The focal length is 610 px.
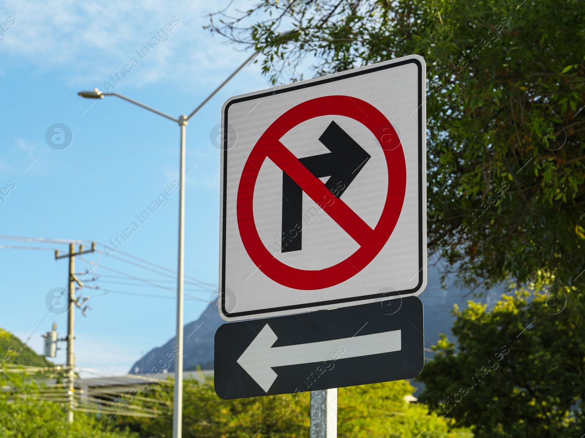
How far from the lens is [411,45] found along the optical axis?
18.9 feet

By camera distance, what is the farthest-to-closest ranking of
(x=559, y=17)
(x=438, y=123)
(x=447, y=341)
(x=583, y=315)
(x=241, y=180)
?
(x=447, y=341) → (x=583, y=315) → (x=438, y=123) → (x=559, y=17) → (x=241, y=180)

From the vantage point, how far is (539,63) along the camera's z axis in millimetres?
5057

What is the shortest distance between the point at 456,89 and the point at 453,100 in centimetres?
66

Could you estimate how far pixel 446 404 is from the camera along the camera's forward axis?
18.3 metres

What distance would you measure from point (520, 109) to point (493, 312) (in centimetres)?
1709

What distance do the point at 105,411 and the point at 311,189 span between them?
28.7 m

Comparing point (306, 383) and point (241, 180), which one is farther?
point (241, 180)

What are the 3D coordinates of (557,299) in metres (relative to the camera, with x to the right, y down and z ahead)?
(3.26, 0.99, 7.40)

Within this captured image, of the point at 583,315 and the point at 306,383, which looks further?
the point at 583,315

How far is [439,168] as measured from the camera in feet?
20.3

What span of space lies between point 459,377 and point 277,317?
19504 mm

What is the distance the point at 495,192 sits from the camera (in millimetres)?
5969

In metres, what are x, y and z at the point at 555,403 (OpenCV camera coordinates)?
(8.00, 5.63, 18.28)

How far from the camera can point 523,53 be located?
4924mm

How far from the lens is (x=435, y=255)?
7.26 m

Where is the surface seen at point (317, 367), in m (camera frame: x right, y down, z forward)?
(0.06, 0.37, 1.52)

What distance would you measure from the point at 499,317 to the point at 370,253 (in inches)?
808

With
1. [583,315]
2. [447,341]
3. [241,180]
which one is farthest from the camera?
[447,341]

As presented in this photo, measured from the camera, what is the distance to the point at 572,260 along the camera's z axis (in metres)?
6.69

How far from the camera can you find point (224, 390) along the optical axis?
1.63 meters

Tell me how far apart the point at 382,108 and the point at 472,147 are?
4.05 metres
